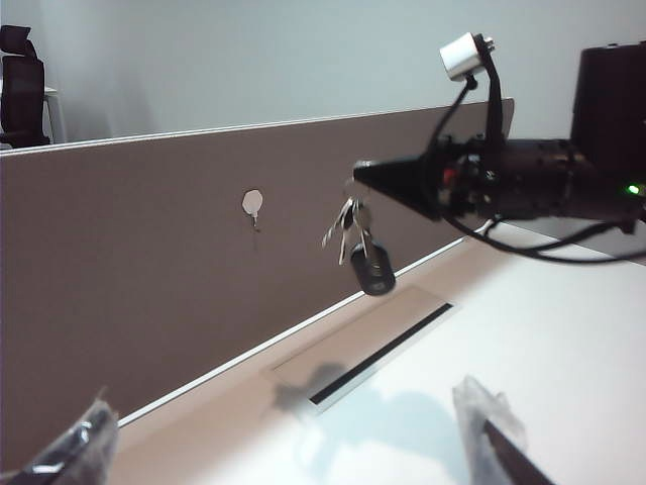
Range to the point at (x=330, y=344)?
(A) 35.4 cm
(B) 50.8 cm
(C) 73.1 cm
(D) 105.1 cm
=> (C) 73.1 cm
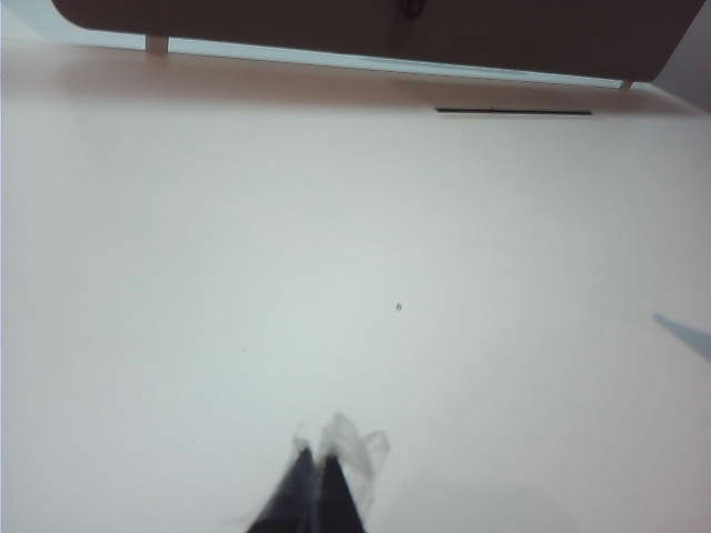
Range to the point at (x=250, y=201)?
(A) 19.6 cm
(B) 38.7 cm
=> (B) 38.7 cm
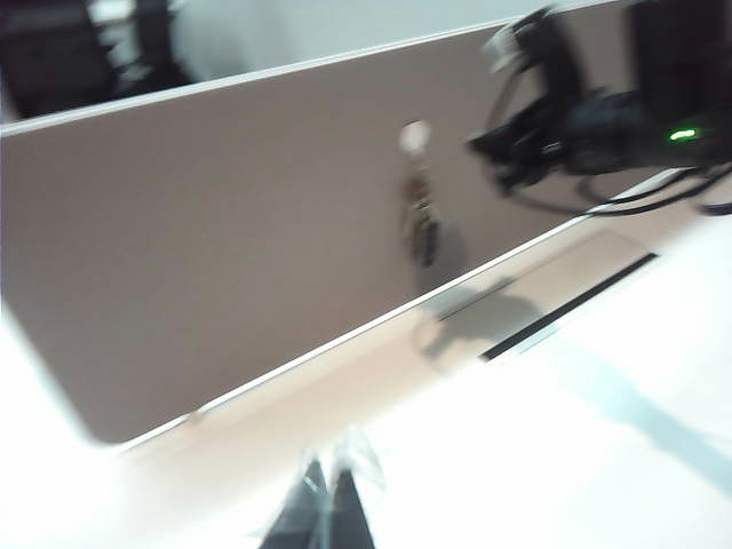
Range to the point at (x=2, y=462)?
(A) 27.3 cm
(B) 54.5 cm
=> (B) 54.5 cm
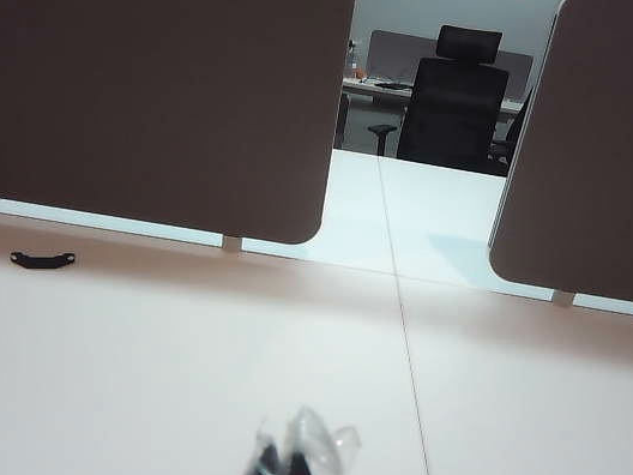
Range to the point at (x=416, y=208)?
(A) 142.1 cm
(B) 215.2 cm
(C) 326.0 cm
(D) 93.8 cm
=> (D) 93.8 cm
